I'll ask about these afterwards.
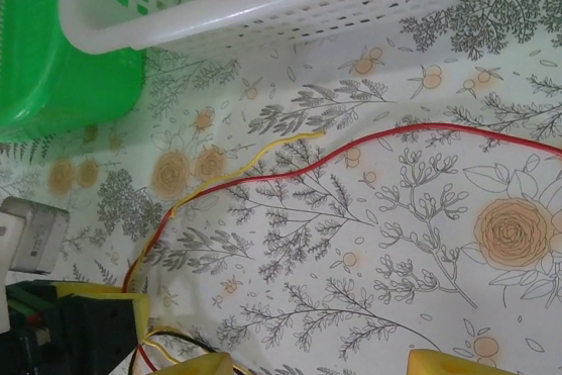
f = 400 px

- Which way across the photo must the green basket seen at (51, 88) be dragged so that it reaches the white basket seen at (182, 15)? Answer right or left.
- right
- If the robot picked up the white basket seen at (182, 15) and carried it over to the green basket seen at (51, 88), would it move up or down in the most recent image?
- down
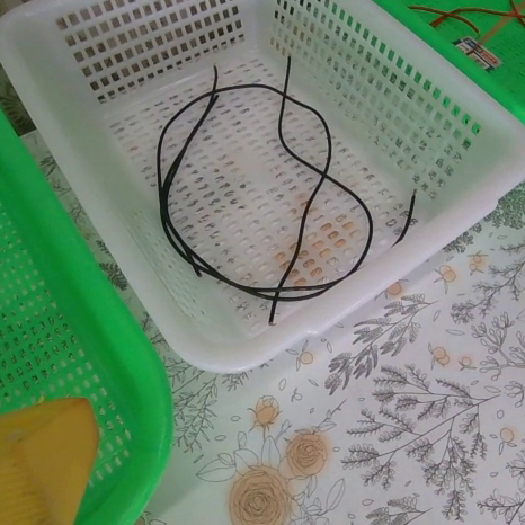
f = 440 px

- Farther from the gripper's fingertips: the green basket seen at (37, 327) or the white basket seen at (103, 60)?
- the white basket
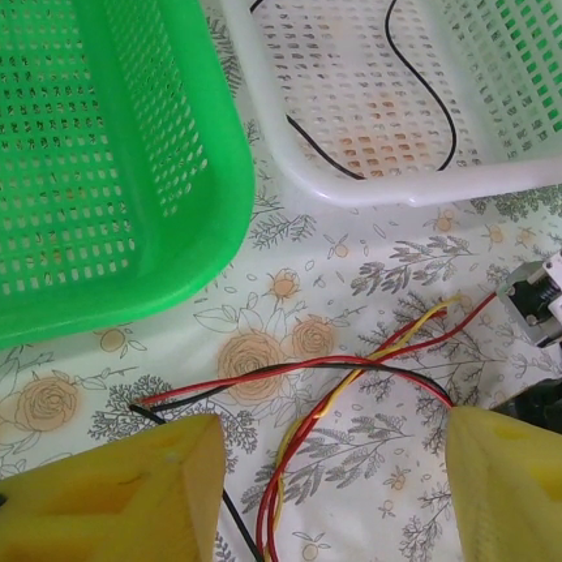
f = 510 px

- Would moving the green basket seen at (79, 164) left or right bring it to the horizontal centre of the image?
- right
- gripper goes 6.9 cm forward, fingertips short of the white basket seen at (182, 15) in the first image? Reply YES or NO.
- YES
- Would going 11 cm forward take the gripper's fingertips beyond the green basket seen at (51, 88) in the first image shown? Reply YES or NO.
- NO
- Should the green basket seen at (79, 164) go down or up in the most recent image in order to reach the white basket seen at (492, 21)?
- up
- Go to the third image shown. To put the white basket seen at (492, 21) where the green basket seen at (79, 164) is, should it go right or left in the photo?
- left
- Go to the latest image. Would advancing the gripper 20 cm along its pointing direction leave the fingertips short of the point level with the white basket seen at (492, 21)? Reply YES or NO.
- YES
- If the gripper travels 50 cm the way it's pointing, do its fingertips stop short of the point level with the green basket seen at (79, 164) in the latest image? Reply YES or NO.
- NO
